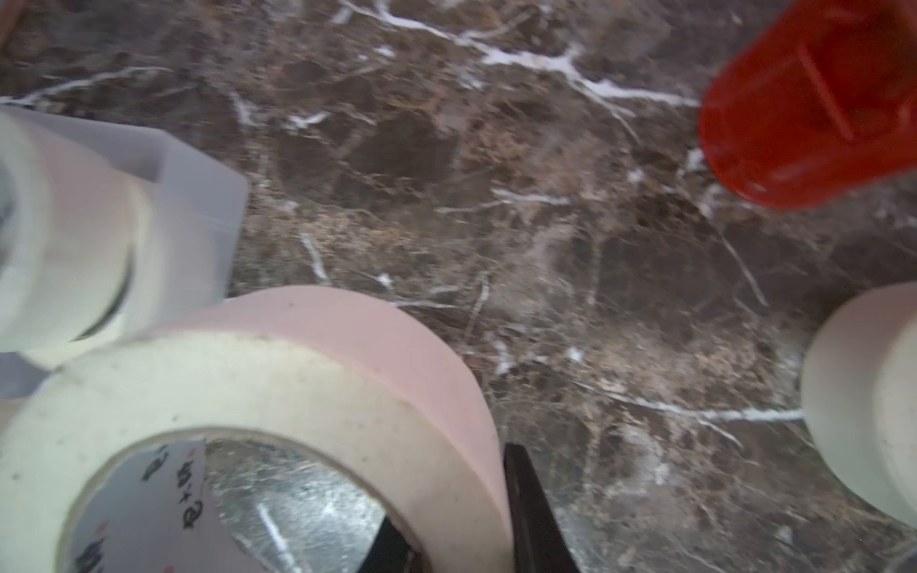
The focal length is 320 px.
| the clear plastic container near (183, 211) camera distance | 0.179 m |
